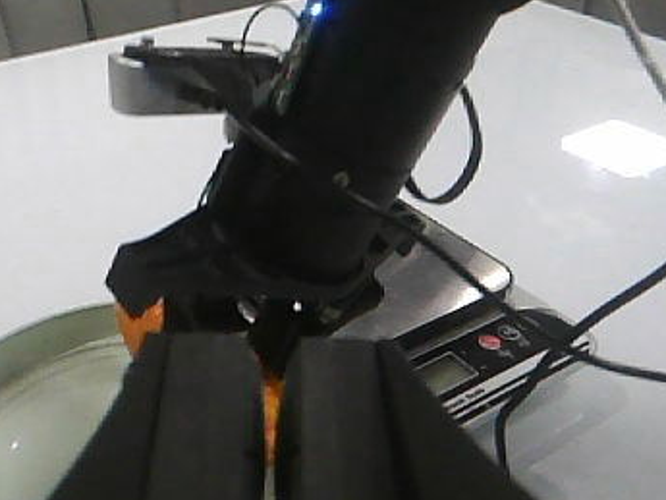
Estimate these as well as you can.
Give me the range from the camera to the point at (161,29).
roughly 98.6 cm

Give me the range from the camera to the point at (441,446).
roughly 9.2 cm

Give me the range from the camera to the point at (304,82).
roughly 33.2 cm

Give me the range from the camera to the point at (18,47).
roughly 117.0 cm

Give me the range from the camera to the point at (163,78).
roughly 35.9 cm

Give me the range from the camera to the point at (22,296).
roughly 57.9 cm

